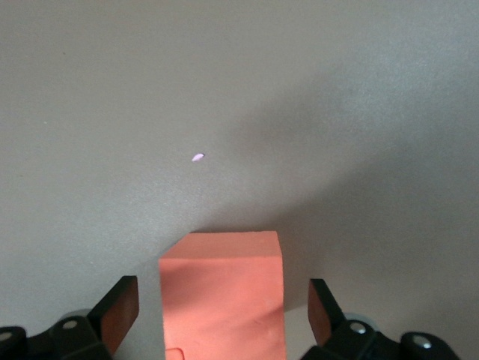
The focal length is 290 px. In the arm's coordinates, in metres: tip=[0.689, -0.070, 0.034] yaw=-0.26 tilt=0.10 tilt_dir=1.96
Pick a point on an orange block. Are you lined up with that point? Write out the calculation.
Orange block: at (221, 279)
Where the gripper would land: (223, 293)
Error right in the picture ≈ 0.002 m
Error up in the picture ≈ 0.014 m
Picture right, in the arm's axes = (cos(yaw), sin(yaw)) = (cos(-0.26), sin(-0.26)) = (0.966, -0.257)
Picture up, in the arm's axes = (-sin(yaw), cos(yaw)) = (0.257, 0.966)
Move = error right * picture right + error up * picture up = 0.002 * (0.966, -0.257) + 0.014 * (0.257, 0.966) = (0.006, 0.013) m
New position = tip + move = (0.689, -0.070) + (0.006, 0.013) = (0.695, -0.057) m
Length of the move = sqrt(0.006^2 + 0.013^2) = 0.014 m
Lined up (within 0.02 m)? 0.014 < 0.02, so yes
